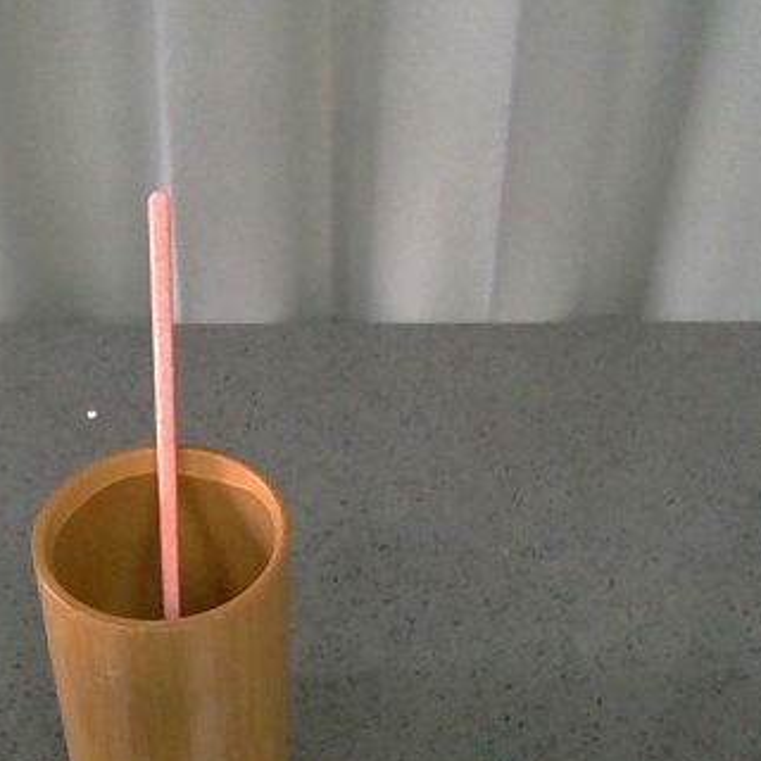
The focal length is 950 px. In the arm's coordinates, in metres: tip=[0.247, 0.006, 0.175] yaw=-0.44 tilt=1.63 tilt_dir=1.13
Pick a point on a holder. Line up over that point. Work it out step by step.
Holder: at (167, 664)
Spot straight below the gripper: below the image
Gap right in the image ≈ -0.046 m
Gap up in the image ≈ 0.113 m
Image right, in the arm's axes = (cos(yaw), sin(yaw)) = (cos(-0.44), sin(-0.44)) = (0.905, -0.426)
Image up, in the arm's axes = (-sin(yaw), cos(yaw)) = (0.426, 0.905)
Move = gap right × image right + gap up × image up = -0.046 × (0.905, -0.426) + 0.113 × (0.426, 0.905) = (0.007, 0.122) m
Target = tip + move = (0.247, 0.006) + (0.007, 0.122) = (0.254, 0.128) m
Length of the move = √(0.007² + 0.122²) = 0.122 m
Lined up before the move (within 0.02 m)? 0.122 ≥ 0.02, so no
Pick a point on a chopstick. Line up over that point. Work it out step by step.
Chopstick: at (160, 405)
Spot straight below the gripper: below the image
Gap right in the image ≈ -0.053 m
Gap up in the image ≈ 0.190 m
Image right, in the arm's axes = (cos(yaw), sin(yaw)) = (cos(-0.44), sin(-0.44)) = (0.905, -0.426)
Image up, in the arm's axes = (-sin(yaw), cos(yaw)) = (0.426, 0.905)
Move = gap right × image right + gap up × image up = -0.053 × (0.905, -0.426) + 0.190 × (0.426, 0.905) = (0.033, 0.195) m
Target = tip + move = (0.247, 0.006) + (0.033, 0.195) = (0.280, 0.201) m
Length of the move = √(0.033² + 0.195²) = 0.198 m
Lined up before the move (within 0.02 m)? 0.198 ≥ 0.02, so no
